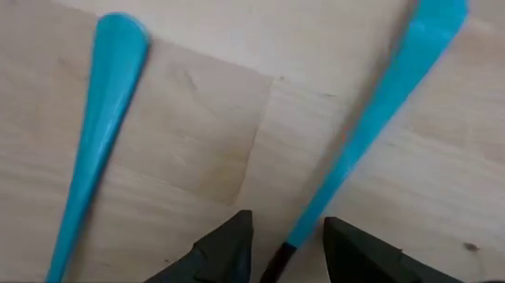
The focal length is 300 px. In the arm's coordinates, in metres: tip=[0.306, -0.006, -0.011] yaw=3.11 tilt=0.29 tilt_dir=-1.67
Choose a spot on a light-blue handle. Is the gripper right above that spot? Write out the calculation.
Light-blue handle: at (440, 14)
Spot straight below the gripper: (291, 221)
Error right in the image ≈ 0.053 m
Error up in the image ≈ 0.074 m
Image right, in the arm's axes = (cos(yaw), sin(yaw)) = (cos(3.11), sin(3.11)) = (-1.000, 0.032)
Image up, in the arm's axes = (-sin(yaw), cos(yaw)) = (-0.032, -1.000)
Move = error right · image right + error up · image up = 0.053 · (-1.000, 0.032) + 0.074 · (-0.032, -1.000) = (-0.055, -0.072) m
Target = tip + move = (0.306, -0.006) + (-0.055, -0.072) = (0.251, -0.078) m
Length of the move = √((-0.055)² + (-0.072)²) = 0.091 m
Lined up (within 0.02 m)? 0.091 ≥ 0.02, so no
